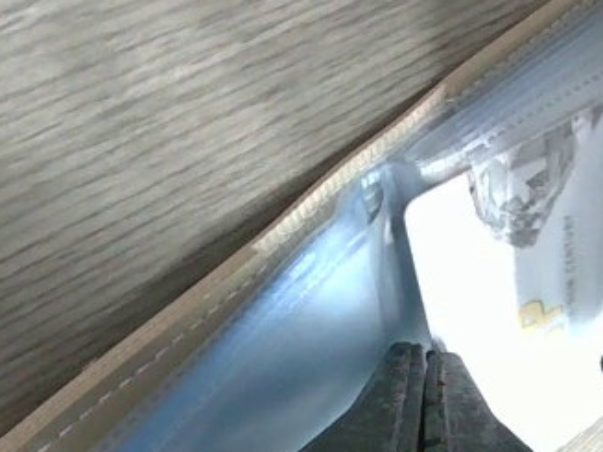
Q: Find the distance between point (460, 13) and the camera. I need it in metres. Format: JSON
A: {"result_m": 0.131}
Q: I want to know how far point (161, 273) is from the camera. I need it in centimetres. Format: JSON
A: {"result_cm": 11.6}
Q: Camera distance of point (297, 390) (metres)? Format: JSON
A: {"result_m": 0.129}
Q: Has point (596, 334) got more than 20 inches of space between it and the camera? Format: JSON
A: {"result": false}
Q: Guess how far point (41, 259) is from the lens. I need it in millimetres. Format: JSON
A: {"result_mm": 105}
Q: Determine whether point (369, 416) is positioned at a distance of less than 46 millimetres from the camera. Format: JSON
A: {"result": false}
